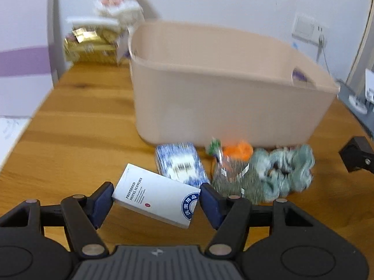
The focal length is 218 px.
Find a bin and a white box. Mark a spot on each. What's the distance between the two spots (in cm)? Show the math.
Bin: at (215, 102), depth ≈ 21.0 cm
White box: at (157, 196), depth ≈ 13.1 cm
Difference in the image plane ≈ 9.1 cm
Depth difference = 21.0 - 13.1 = 7.9 cm
Straight-line distance = sqrt(difference in the image plane^2 + depth difference^2) = sqrt(9.1^2 + 7.9^2) = 12.1 cm
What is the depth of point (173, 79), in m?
0.197
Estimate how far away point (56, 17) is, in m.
0.555
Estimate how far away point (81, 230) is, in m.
0.071
